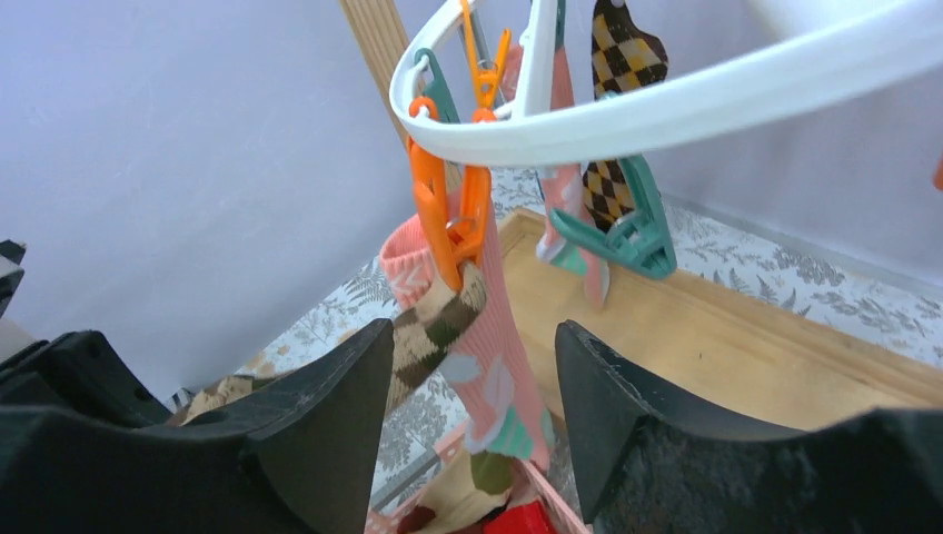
What side-to-side motion aligns the claw with the pink sock at [486, 369] in mm?
right 8 millimeters
What's the approach-axis offset to the pink sock at [486, 369] from the fingertips in mm?
77 millimeters
Looking at the gripper, is the basket at [558, 506] off to its left or its right?
right
what's the forward distance to the basket at [558, 506] from the fingertips along the tool axis
(in mm)
30 millimeters
